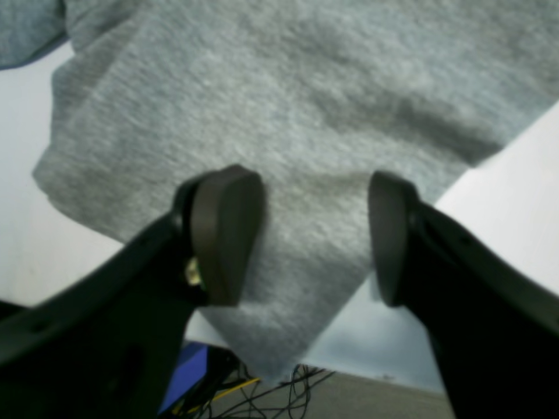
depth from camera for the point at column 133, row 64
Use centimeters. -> 13.4
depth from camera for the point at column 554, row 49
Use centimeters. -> 9.7
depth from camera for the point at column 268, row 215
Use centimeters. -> 12.9
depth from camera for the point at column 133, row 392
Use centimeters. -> 7.1
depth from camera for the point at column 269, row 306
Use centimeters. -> 12.9
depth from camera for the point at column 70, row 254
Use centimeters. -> 16.1
